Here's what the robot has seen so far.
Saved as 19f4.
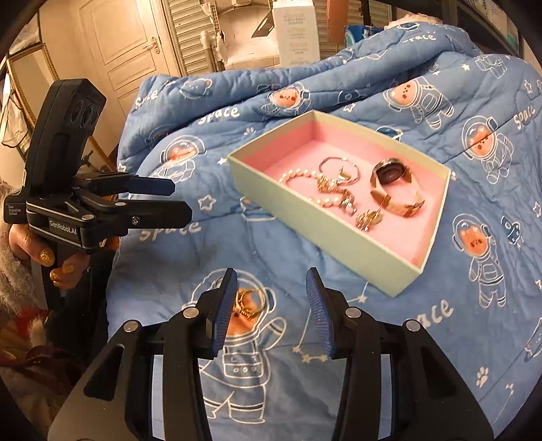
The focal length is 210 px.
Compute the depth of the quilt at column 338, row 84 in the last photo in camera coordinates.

27.3 cm

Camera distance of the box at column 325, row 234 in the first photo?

15.9 cm

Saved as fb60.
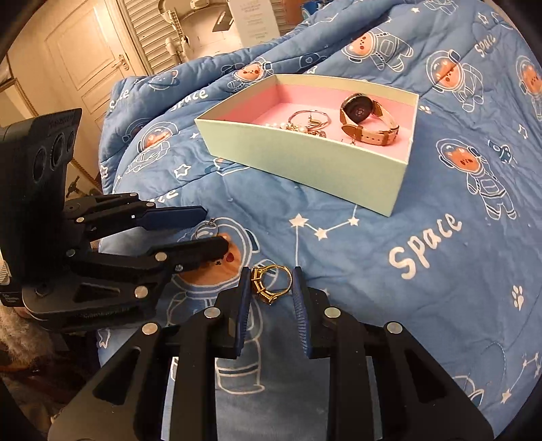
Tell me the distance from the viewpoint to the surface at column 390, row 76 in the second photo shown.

22.6 cm

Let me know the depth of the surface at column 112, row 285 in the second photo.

7.5 cm

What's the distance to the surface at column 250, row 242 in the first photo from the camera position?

19.0 cm

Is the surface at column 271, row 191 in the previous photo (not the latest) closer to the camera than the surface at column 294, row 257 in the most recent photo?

no

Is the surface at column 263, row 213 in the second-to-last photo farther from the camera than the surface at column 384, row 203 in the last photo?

yes

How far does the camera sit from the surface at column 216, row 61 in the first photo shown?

96.2 cm

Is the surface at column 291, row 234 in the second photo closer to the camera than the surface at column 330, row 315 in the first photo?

no

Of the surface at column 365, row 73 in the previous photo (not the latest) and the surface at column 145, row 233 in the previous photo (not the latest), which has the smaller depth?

the surface at column 145, row 233 in the previous photo (not the latest)

